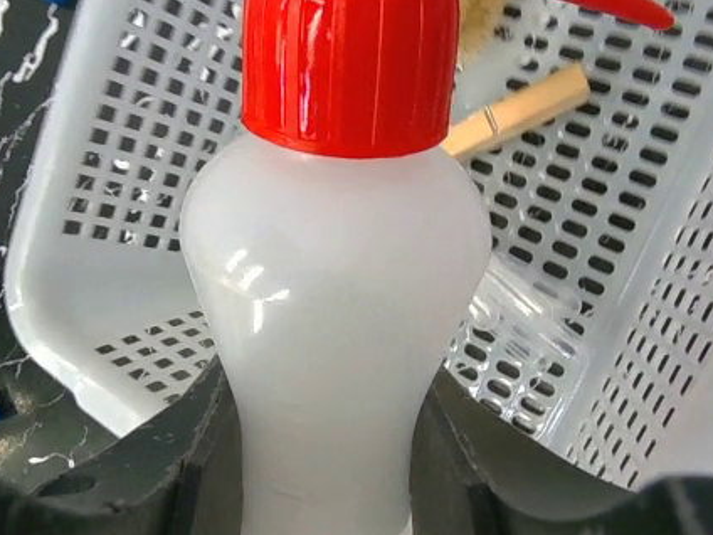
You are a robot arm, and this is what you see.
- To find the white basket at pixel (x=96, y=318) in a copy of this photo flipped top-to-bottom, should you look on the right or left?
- Left.
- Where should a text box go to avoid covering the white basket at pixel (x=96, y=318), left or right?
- Right.
